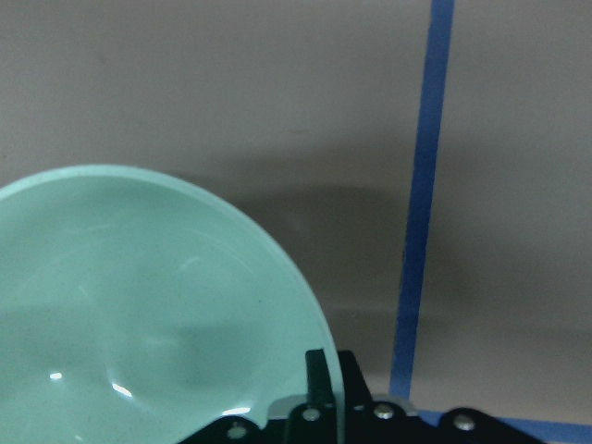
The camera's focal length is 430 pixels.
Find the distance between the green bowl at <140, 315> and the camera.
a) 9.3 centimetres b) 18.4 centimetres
b

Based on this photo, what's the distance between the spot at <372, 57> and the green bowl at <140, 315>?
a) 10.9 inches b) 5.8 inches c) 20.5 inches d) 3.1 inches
b

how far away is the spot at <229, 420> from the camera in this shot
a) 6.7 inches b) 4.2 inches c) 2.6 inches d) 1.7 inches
b

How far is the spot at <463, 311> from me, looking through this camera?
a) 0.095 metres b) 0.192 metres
b

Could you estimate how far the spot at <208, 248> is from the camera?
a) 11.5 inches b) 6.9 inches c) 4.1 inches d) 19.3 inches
b

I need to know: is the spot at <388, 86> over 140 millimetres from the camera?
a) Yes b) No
a

